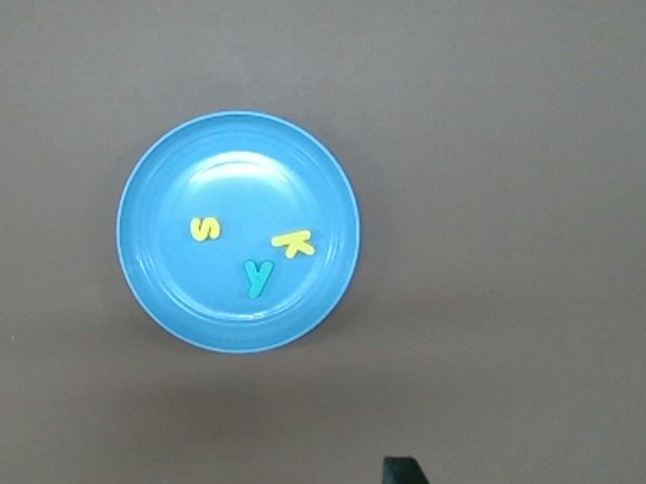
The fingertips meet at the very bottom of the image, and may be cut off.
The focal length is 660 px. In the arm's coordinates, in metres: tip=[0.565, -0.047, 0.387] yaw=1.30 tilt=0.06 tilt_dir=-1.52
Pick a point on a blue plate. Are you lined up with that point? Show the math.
Blue plate: pixel (236, 230)
Going straight down, the gripper lands at: (246, 249)
Error right in the picture: about -0.008 m
Error up in the picture: about 0.017 m
Picture right, in the arm's axes = (cos(yaw), sin(yaw)) = (cos(1.30), sin(1.30)) = (0.267, 0.964)
Picture up, in the arm's axes = (-sin(yaw), cos(yaw)) = (-0.964, 0.267)
Move = error right * picture right + error up * picture up = -0.008 * (0.267, 0.964) + 0.017 * (-0.964, 0.267) = (-0.019, -0.003) m
New position = tip + move = (0.565, -0.047) + (-0.019, -0.003) = (0.546, -0.050) m
Length of the move = sqrt((-0.019)^2 + (-0.003)^2) = 0.019 m
Lined up (within 0.02 m)? 0.019 < 0.02, so yes
